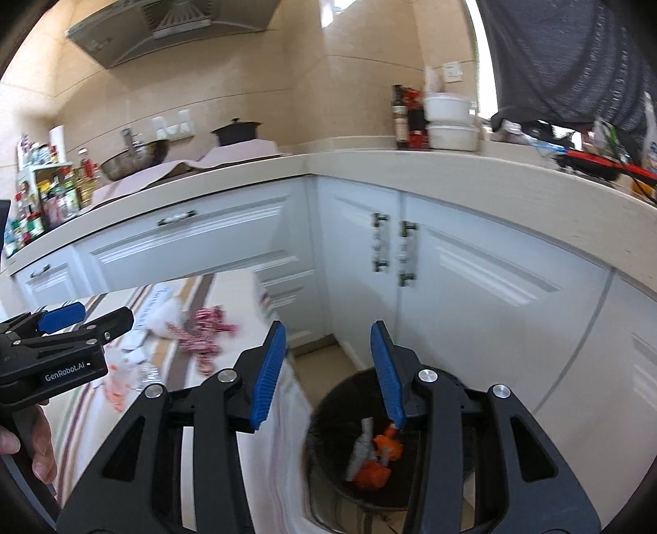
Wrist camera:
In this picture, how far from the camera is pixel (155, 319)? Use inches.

10.5 in

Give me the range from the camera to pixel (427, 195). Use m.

0.316 m

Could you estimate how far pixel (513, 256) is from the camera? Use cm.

24.0 cm

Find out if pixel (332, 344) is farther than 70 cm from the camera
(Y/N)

Y

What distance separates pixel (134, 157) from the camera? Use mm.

619 mm

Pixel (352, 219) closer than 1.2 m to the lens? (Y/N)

Y

